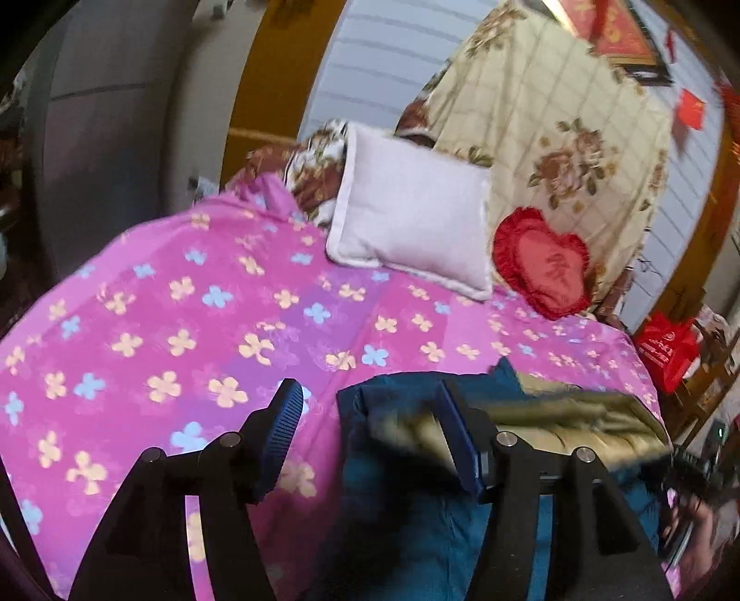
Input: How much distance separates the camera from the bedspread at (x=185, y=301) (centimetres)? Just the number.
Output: 32.3
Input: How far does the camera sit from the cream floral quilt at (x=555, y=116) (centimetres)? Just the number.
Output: 58.1
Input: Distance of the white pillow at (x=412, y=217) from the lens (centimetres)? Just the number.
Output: 58.2
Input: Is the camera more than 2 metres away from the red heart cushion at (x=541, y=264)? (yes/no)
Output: no
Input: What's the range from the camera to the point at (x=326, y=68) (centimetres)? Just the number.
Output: 74.4
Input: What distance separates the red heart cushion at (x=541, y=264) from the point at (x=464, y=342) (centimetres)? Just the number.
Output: 54.3
